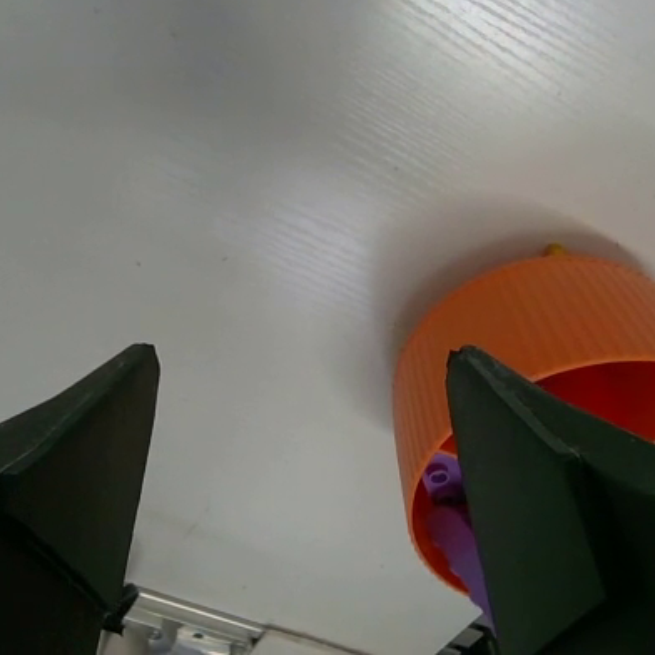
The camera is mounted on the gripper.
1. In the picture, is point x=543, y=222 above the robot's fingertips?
yes
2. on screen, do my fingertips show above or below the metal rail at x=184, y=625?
above
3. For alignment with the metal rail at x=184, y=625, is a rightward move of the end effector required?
no
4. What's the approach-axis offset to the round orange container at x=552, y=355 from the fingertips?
45 millimetres
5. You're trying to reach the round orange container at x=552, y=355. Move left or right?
right
